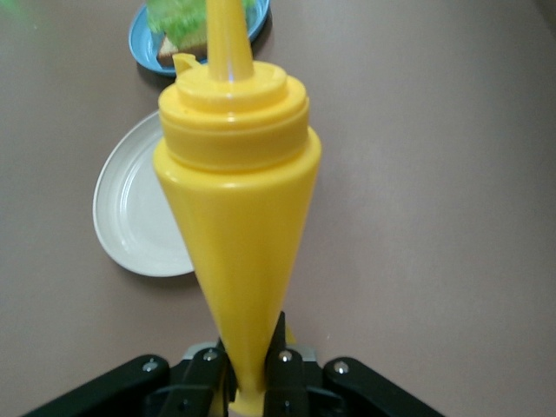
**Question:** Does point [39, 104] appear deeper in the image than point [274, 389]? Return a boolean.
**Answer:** True

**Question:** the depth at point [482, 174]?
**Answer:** 28.8 centimeters.

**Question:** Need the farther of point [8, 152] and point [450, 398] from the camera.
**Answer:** Point [8, 152].

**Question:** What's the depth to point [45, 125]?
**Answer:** 46.0 centimeters.

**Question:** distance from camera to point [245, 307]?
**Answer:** 10.2 centimeters.

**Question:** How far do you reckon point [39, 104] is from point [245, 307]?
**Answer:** 54.2 centimeters.

